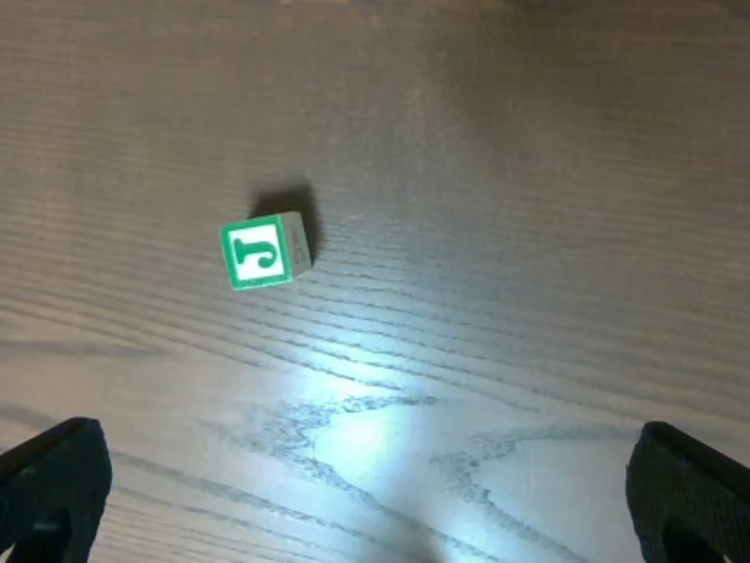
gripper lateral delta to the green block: Left by 4.1 cm
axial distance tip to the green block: 15.0 cm
